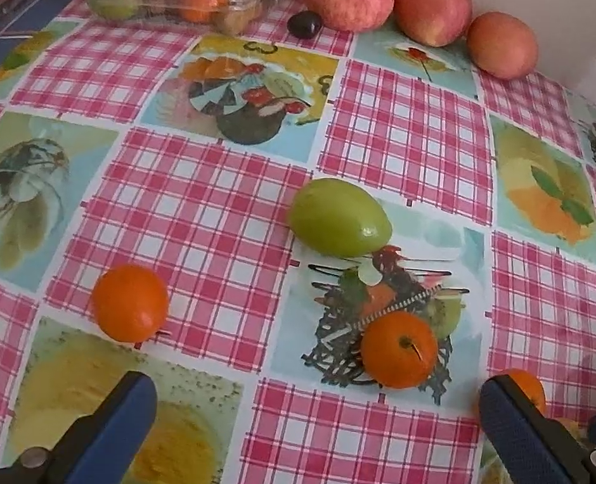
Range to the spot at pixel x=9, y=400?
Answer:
146 mm or so.
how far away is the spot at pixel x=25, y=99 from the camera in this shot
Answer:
The camera is 229 mm from the spot at pixel x=25, y=99.
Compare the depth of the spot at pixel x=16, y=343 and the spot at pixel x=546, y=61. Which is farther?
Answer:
Farther: the spot at pixel x=546, y=61
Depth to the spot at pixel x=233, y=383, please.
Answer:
Roughly 172 mm.
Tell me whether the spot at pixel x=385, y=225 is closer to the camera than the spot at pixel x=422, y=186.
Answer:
yes
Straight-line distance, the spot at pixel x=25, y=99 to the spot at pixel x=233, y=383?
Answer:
Best guess: 257 mm.
